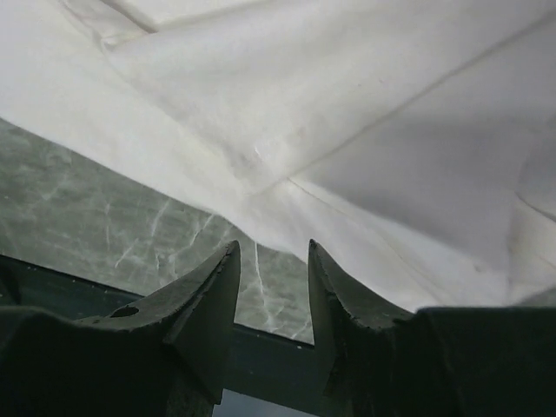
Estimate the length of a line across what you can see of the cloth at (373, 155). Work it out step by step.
Actual size ≈ 23.9 cm
Edges: (83, 155), (537, 155)
Apparent size = 537 - 83 = 454 px
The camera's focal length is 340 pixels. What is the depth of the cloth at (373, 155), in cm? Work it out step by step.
Distance = focal length × actual size / apparent size = 340 × 23.9 / 454 = 17.9 cm
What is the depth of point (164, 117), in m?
0.18
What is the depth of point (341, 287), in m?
0.09
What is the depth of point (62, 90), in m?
0.19
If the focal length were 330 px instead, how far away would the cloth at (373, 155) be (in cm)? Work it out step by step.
Distance = focal length × actual size / apparent size = 330 × 23.9 / 454 = 17.4 cm
